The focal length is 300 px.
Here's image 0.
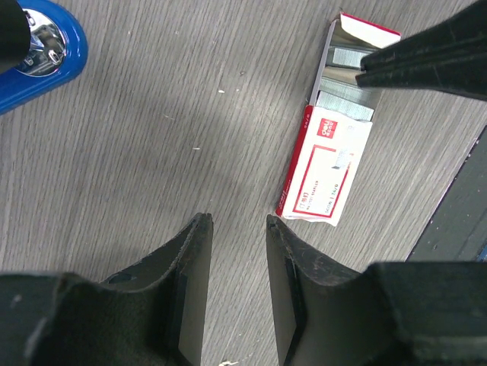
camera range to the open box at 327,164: 17.5 cm
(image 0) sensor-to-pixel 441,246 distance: 22.4 cm
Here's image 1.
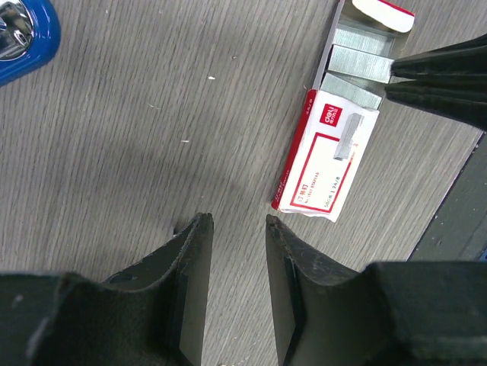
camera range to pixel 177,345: 7.0 cm
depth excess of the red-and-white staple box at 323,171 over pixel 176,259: 7.5 cm
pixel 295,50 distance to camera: 15.2 cm
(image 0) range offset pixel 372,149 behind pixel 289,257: 10.1 cm
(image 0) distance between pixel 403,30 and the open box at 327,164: 8.8 cm
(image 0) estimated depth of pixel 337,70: 16.3 cm
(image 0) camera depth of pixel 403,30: 17.0 cm
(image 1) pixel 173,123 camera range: 15.3 cm
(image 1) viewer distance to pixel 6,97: 13.6 cm
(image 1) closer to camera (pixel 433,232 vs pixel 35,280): pixel 35,280
